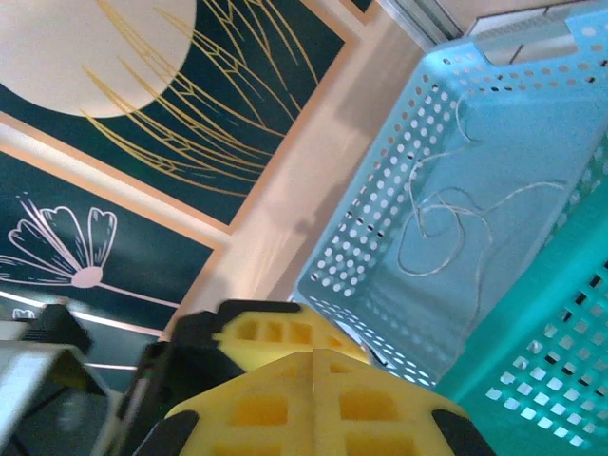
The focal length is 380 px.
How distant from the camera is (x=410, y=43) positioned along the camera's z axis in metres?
0.541

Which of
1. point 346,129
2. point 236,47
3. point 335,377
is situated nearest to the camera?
point 335,377

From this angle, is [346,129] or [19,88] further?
[346,129]

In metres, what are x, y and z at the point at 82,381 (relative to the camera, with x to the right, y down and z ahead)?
(-0.071, 0.048, 0.120)

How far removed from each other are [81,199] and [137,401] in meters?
0.410

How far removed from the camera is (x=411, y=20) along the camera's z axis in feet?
1.690

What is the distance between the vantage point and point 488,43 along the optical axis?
12.70 inches

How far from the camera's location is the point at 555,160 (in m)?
0.308

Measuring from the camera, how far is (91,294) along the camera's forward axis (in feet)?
1.736

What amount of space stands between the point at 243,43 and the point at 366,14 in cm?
17.4

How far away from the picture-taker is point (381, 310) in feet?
1.279

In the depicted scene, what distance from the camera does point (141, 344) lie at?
1.917 ft

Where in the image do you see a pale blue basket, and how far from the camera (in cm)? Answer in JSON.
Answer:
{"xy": [361, 247], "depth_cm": 40.5}

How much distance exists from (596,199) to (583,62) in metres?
0.171

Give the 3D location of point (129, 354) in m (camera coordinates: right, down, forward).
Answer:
(-0.273, 0.193, 0.585)

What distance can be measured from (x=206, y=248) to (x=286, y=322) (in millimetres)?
420

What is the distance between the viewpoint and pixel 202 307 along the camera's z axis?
1.954 feet

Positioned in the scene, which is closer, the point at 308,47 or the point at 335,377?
the point at 335,377
